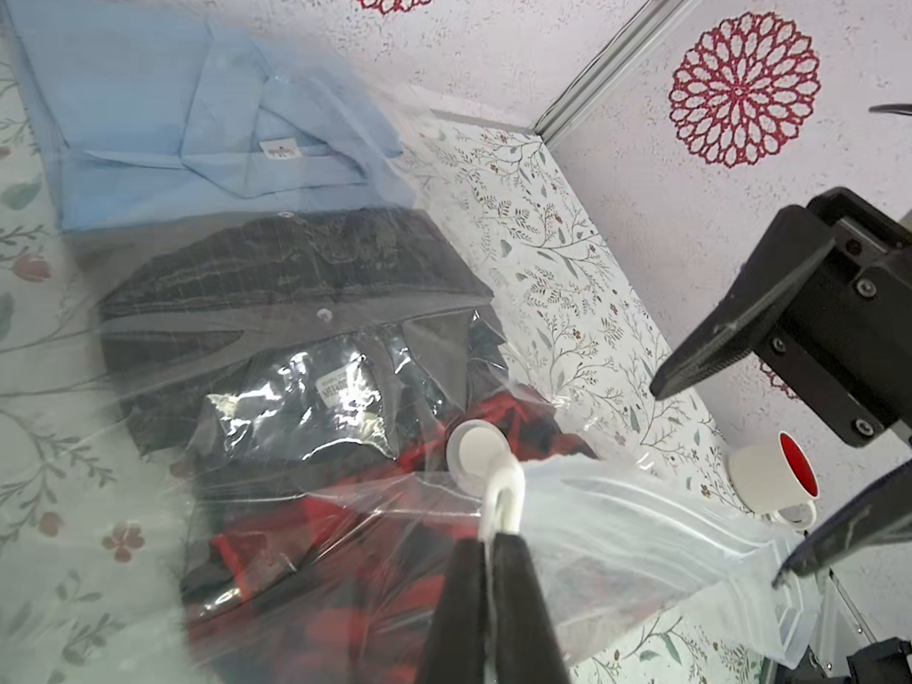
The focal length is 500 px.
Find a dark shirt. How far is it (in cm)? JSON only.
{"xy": [286, 271], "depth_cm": 36.8}
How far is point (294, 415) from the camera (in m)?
0.32
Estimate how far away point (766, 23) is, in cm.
72.0
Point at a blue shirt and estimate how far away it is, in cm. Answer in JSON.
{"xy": [145, 92], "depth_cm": 37.2}
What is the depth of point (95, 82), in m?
0.35
